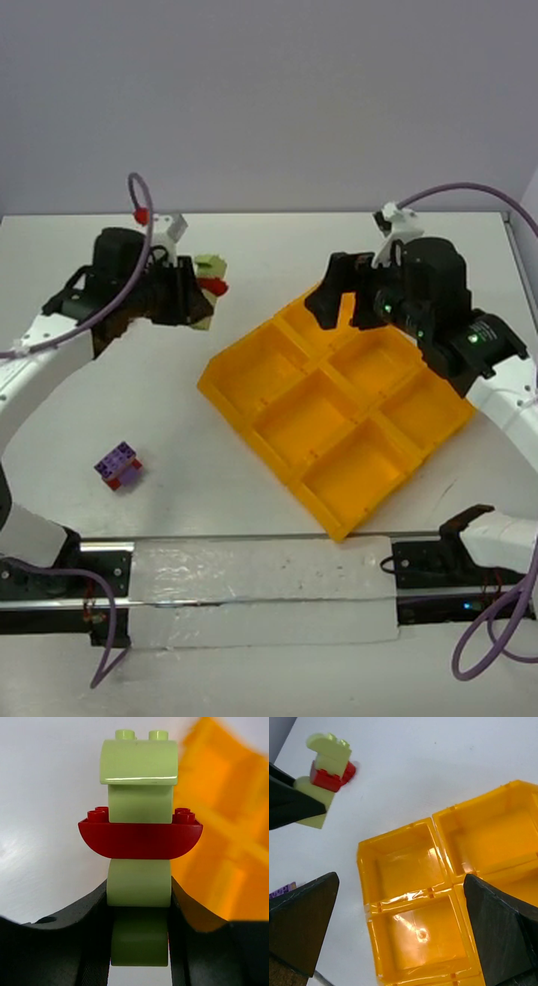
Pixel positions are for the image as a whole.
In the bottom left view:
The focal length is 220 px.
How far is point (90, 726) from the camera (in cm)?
31.3
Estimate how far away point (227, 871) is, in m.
0.307
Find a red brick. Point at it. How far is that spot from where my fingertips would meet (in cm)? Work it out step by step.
Where the fingertips would meet: at (141, 879), depth ≈ 14.9 cm
Red brick: at (140, 833), depth ≈ 10.7 cm
Forward = object depth - fingertip depth = 10.7 - 14.9 = -4.2 cm
Right of the fingertips ≈ 0.1 cm
Down from the fingertips ≈ -2.7 cm
Straight-line distance = sqrt(forward^2 + right^2 + down^2) = sqrt((-4.2)^2 + 0.1^2 + (-2.7)^2) = 5.0 cm
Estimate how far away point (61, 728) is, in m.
0.298
